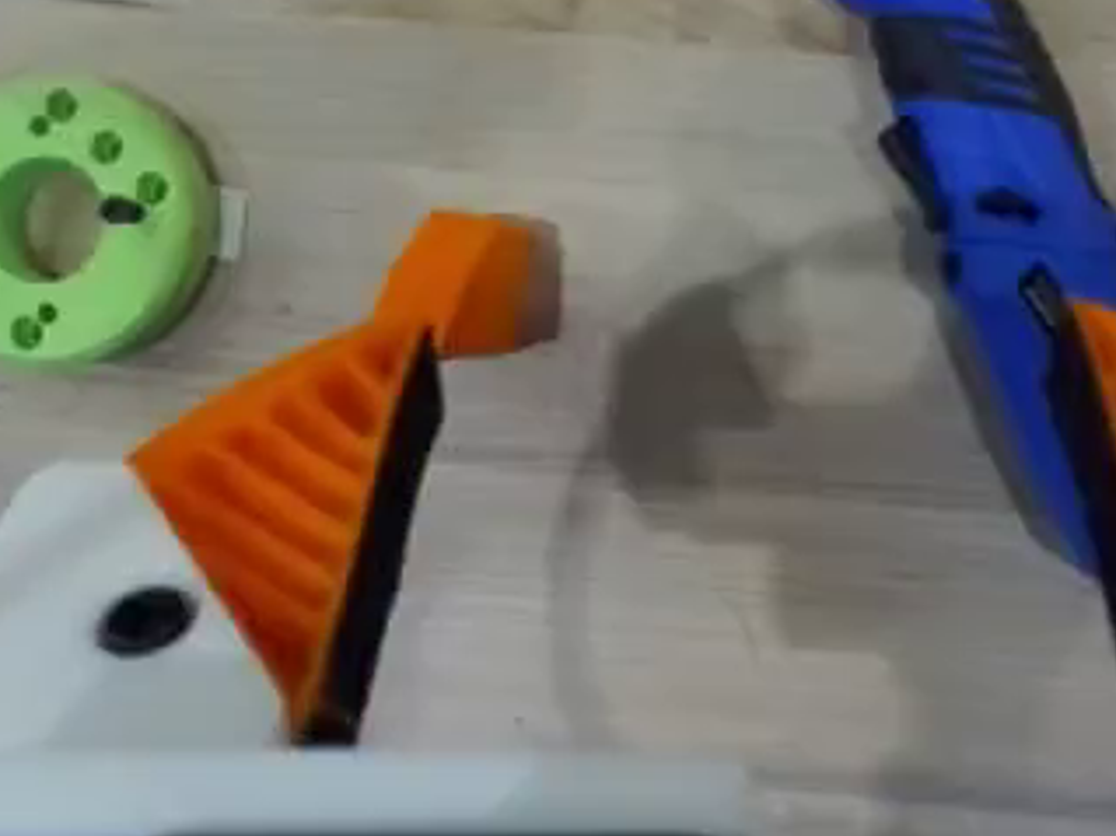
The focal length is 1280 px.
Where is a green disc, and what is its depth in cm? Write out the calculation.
Pixel: (61, 222)
Edge pixels: (75, 78), (75, 358)
Span in pixels = 358 - 78 = 280 px
Physical span ≈ 8.4 cm
Depth = focal length · physical span / span in pixels = 1280 · 8.4 / 280 = 38.4 cm
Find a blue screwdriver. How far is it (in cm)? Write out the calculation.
Pixel: (977, 159)
Edge pixels: (938, 266), (1112, 202)
Span in pixels = √((1112 - 938)² + (266 - 202)²) = 185 px
Physical span ≈ 5.1 cm
Depth = focal length · physical span / span in pixels = 1280 · 5.1 / 185 = 35.3 cm
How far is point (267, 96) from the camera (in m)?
0.404
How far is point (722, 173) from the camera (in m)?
0.396
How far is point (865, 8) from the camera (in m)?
0.369
